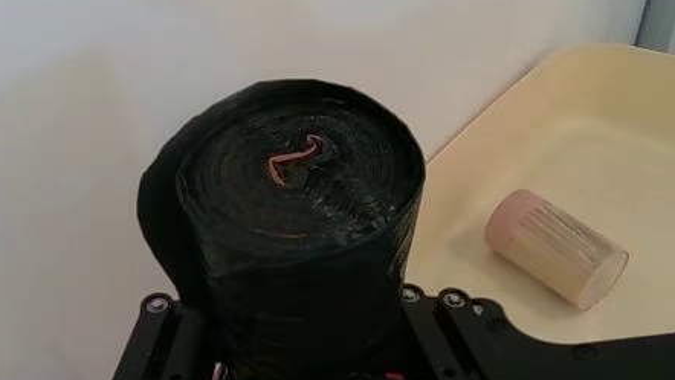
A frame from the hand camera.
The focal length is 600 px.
How long is the wooden cylinder seen at x=556, y=249 physically? Use m. Digits only. 0.089
What width must the gripper clear to close on the wooden cylinder seen at x=556, y=249? Use m. Digits only. 0.049
Pick the nearer of the cream tray seen at x=652, y=115 and the wooden cylinder seen at x=556, y=249. wooden cylinder
From the cream tray seen at x=652, y=115, how far is the wooden cylinder seen at x=556, y=249? Use m. Digits only. 0.218
